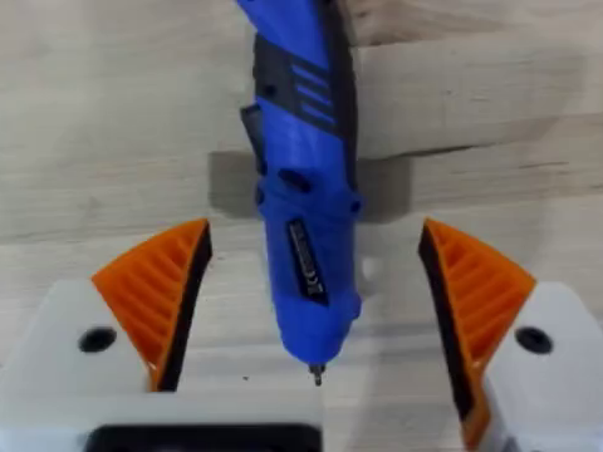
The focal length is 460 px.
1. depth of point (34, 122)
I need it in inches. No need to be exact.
The camera is 10 inches from point (34, 122).
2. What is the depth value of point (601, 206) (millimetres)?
Roughly 251 millimetres from the viewpoint.
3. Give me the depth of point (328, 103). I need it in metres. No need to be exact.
0.21 metres.
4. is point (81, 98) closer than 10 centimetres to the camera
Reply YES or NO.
NO
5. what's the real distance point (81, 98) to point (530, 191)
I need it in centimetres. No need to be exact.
Around 25 centimetres, point to point.
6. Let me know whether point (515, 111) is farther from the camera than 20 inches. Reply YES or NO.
NO
